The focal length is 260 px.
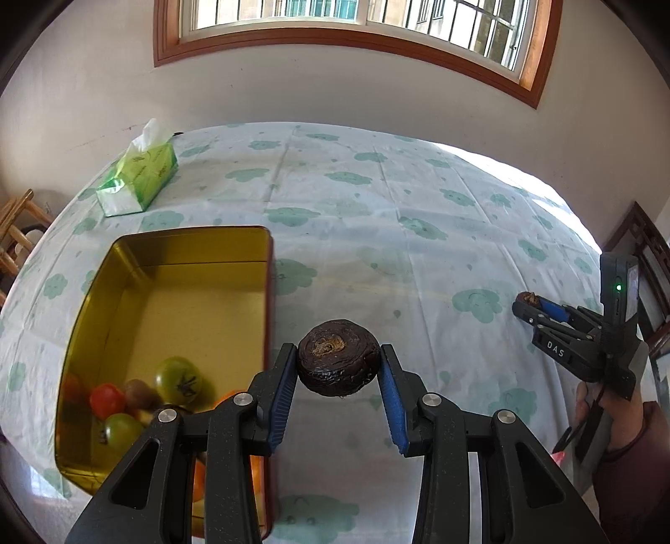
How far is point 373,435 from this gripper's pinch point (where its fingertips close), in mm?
88

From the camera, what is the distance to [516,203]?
424 mm

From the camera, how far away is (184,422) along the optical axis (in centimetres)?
6.4

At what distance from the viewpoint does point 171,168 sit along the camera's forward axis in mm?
335

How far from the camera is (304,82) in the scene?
682 millimetres

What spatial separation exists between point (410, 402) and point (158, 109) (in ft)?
3.933

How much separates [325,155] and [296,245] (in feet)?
0.792

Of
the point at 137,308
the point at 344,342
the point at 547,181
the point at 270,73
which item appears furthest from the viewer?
the point at 547,181

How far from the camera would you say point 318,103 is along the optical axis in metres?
0.745

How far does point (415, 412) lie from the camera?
70 millimetres

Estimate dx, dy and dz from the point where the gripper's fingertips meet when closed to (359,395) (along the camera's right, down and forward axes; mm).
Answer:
(18, 51, 52)

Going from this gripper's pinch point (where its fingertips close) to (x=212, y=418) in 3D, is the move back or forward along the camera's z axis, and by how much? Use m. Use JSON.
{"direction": "back", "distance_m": 0.068}

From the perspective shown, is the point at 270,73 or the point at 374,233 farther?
the point at 270,73

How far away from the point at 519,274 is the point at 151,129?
0.575 metres

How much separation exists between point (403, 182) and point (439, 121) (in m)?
0.661

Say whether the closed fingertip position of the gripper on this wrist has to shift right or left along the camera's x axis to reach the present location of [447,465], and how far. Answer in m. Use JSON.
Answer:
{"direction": "right", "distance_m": 0.027}

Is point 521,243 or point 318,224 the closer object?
point 318,224

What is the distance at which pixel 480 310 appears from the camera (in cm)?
24.5

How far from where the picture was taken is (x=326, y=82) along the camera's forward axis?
68.6 cm

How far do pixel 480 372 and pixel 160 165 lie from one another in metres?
0.498

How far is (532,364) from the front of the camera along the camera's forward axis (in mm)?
206

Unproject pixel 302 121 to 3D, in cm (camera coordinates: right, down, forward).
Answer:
(-12.1, -58.6, 79.6)

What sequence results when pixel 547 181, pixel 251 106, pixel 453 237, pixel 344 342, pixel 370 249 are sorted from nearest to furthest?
1. pixel 344 342
2. pixel 370 249
3. pixel 453 237
4. pixel 251 106
5. pixel 547 181

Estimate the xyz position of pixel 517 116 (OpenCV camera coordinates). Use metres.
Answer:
(0.757, -0.701, 0.704)

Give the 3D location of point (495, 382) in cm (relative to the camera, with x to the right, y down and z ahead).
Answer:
(14.8, 9.2, 19.5)

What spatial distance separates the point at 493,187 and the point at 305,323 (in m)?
0.492
